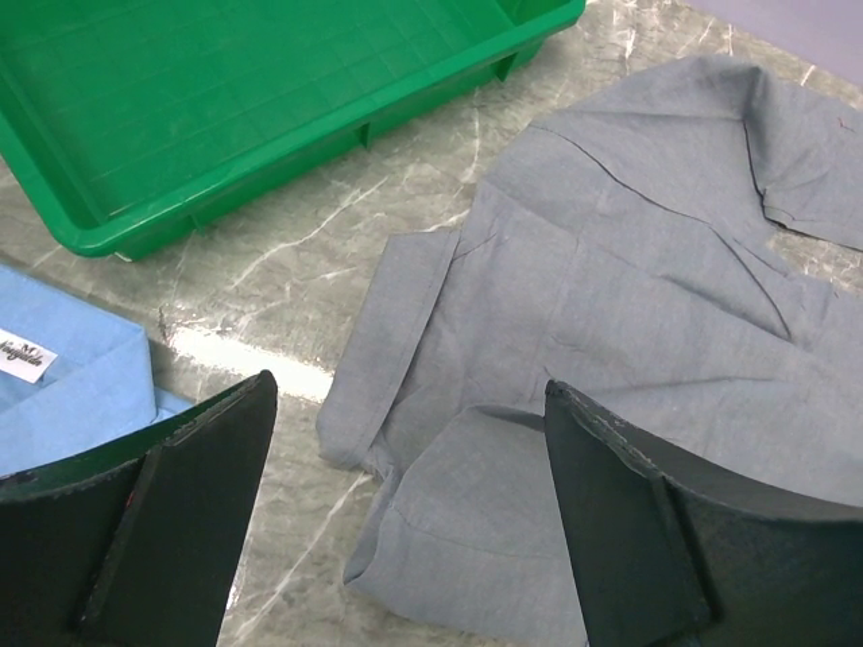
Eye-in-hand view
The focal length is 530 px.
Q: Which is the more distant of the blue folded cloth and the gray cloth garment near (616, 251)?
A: the gray cloth garment
